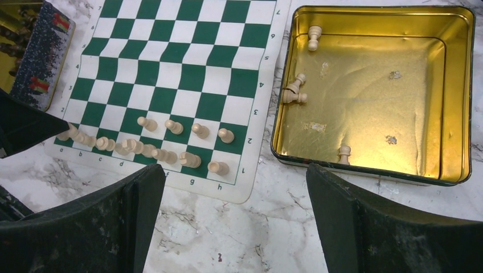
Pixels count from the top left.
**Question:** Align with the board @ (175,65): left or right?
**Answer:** left

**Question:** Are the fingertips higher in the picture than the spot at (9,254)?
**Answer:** yes

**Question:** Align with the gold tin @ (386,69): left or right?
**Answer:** right

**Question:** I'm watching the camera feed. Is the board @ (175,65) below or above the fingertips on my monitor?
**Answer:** above

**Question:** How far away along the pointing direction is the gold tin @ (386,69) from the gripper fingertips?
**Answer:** 16 centimeters

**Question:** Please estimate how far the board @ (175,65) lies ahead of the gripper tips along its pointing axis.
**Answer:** 22 centimeters

